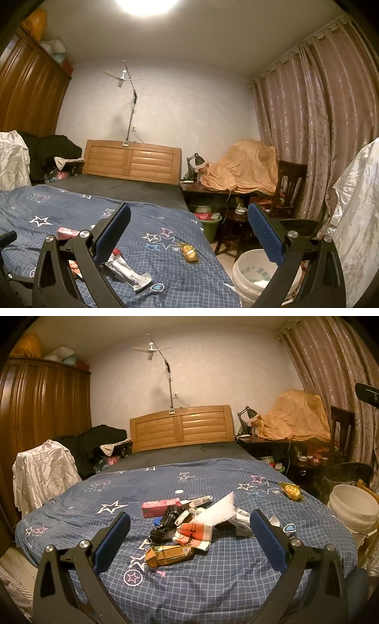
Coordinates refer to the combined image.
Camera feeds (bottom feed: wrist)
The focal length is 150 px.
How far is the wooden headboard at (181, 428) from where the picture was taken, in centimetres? Roughly 193 centimetres
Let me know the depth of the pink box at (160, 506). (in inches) Roughly 18 inches
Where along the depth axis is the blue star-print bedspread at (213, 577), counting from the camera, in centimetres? Roughly 21 centimetres
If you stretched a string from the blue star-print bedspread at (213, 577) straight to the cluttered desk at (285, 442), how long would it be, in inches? Roughly 55 inches
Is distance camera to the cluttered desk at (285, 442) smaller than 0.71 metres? No
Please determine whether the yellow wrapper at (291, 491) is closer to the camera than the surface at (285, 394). Yes
